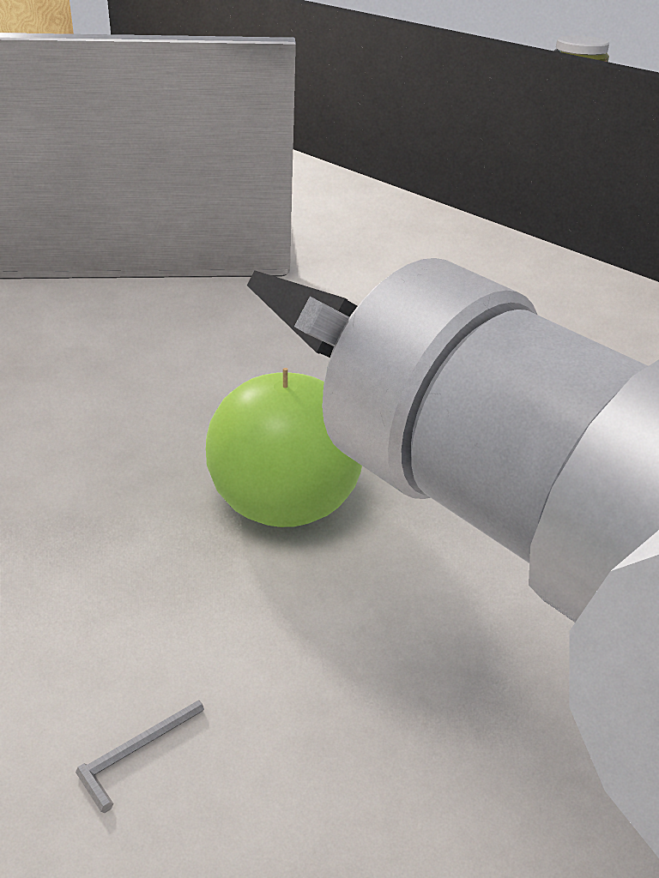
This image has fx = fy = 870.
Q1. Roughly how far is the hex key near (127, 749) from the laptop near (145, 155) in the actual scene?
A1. 44.1 centimeters or so.

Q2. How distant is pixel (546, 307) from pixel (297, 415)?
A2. It comes to 34.7 centimeters.

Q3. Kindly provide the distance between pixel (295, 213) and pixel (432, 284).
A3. Straight line: 64.0 centimeters.

